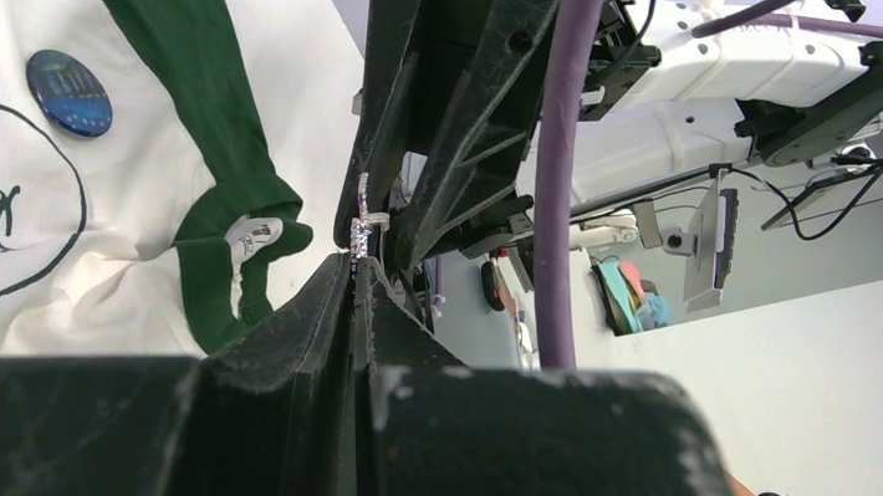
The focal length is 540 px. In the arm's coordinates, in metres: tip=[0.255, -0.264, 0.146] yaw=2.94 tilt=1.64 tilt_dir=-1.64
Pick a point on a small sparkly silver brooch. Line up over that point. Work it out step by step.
Small sparkly silver brooch: pixel (361, 233)
Spot straight below the gripper: (37, 375)
Error right in the image: about -0.002 m
Error up in the image: about 0.009 m
Image right, in the arm's axes = (cos(yaw), sin(yaw)) = (cos(2.94), sin(2.94)) = (-0.980, 0.200)
Image up, in the arm's axes = (-sin(yaw), cos(yaw)) = (-0.200, -0.980)
Move = error right * image right + error up * image up = -0.002 * (-0.980, 0.200) + 0.009 * (-0.200, -0.980) = (0.000, -0.009) m
Target = tip + move = (0.255, -0.264) + (0.000, -0.009) = (0.255, -0.273) m
Length of the move = sqrt(0.000^2 + (-0.009)^2) = 0.009 m
Lined up to begin with (within 0.02 m)? 0.009 < 0.02, so yes
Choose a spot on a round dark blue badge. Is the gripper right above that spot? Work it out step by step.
Round dark blue badge: pixel (69, 93)
Spot straight below the gripper: (37, 375)
Error right in the image: about -0.052 m (as if seen from straight overhead; perspective puts the point's pixel right of the landing spot)
Error up in the image: about 0.114 m
Image right, in the arm's axes = (cos(yaw), sin(yaw)) = (cos(2.94), sin(2.94)) = (-0.980, 0.200)
Image up, in the arm's axes = (-sin(yaw), cos(yaw)) = (-0.200, -0.980)
Move = error right * image right + error up * image up = -0.052 * (-0.980, 0.200) + 0.114 * (-0.200, -0.980) = (0.028, -0.122) m
Target = tip + move = (0.255, -0.264) + (0.028, -0.122) = (0.283, -0.386) m
Length of the move = sqrt(0.028^2 + (-0.122)^2) = 0.125 m
Lined up (within 0.02 m)? 0.125 >= 0.02, so no
